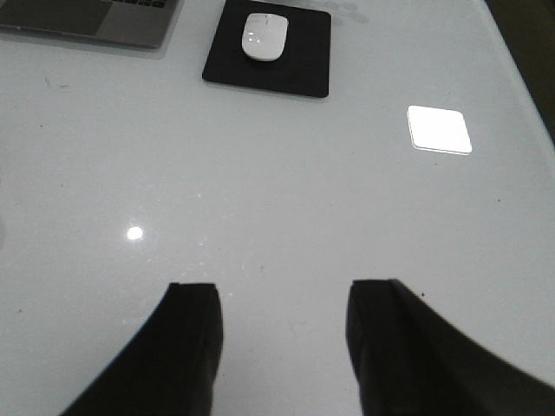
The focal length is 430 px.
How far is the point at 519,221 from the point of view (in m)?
0.46

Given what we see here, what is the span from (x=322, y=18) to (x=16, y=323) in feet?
1.84

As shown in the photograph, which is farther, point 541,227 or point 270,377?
point 541,227

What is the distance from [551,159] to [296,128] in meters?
0.31

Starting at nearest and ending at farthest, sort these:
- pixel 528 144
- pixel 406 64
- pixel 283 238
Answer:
pixel 283 238 < pixel 528 144 < pixel 406 64

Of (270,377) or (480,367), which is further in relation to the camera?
(270,377)

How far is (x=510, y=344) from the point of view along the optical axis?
376 mm

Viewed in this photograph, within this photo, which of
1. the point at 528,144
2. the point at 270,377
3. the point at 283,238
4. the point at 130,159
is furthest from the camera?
the point at 528,144

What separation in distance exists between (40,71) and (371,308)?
0.55 metres

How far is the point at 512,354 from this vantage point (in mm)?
371

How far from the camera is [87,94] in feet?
1.65

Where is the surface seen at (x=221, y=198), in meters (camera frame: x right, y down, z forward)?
(-0.054, 0.001, 0.435)

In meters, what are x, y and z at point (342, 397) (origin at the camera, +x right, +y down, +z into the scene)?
(0.052, 0.155, 0.335)

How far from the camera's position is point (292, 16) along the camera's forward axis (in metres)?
0.65

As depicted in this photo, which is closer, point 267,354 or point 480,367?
point 480,367

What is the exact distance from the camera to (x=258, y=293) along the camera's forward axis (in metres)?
0.38

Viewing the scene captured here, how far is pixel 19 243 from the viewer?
0.38 metres

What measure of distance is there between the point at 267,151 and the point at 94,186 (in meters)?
0.18

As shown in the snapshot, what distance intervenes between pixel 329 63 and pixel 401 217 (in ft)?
0.84

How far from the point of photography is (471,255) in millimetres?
427

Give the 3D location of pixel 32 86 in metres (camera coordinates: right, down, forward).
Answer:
(-0.281, -0.130, 0.500)

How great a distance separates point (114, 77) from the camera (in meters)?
0.53

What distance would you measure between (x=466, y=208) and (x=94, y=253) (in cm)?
37.9
